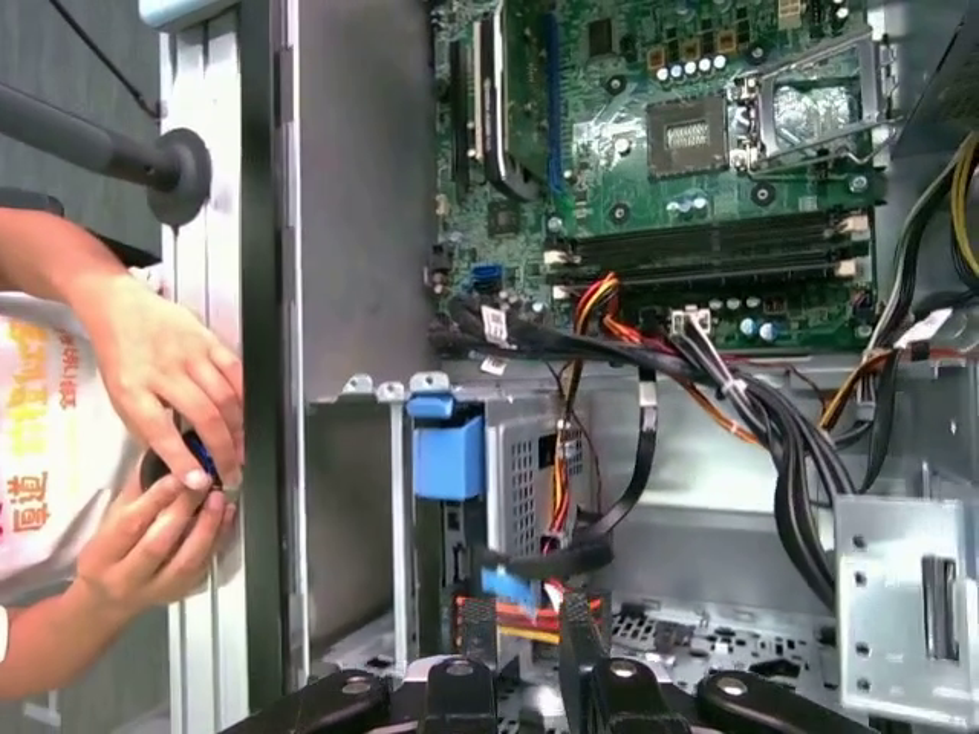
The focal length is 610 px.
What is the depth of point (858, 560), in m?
0.171
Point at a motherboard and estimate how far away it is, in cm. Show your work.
Pixel: (678, 146)
Edge pixels: (437, 168), (879, 178)
Apparent size = √((879 - 437)² + (178 - 168)²) = 442 px
Physical size ≈ 24.8 cm
Depth = focal length × physical size / apparent size = 610 × 24.8 / 442 = 34.2 cm
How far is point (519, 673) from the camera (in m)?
0.256
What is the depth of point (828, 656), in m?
0.284
